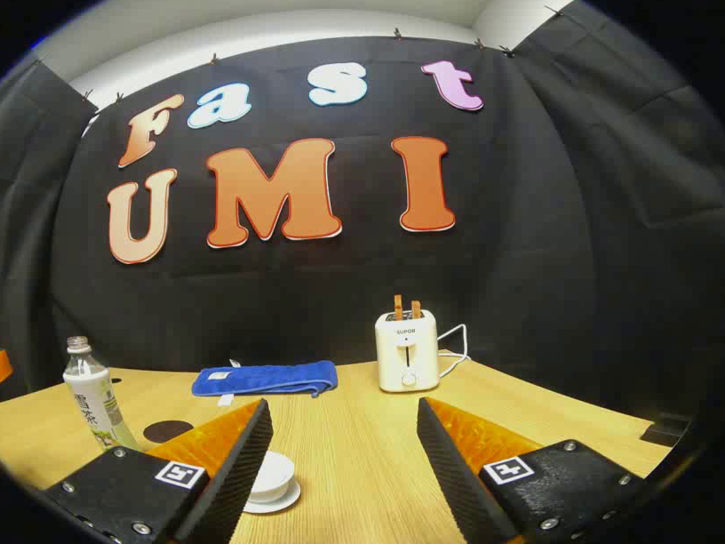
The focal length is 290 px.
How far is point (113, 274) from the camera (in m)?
0.677
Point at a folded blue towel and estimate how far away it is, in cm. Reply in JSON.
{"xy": [266, 379], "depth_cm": 58.8}
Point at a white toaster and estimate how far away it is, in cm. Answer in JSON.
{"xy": [406, 352], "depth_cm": 52.2}
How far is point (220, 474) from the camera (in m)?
0.069
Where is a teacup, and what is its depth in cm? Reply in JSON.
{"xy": [273, 478], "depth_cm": 20.3}
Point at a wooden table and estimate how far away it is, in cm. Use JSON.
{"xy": [372, 485], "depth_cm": 23.2}
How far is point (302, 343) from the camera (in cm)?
75.4
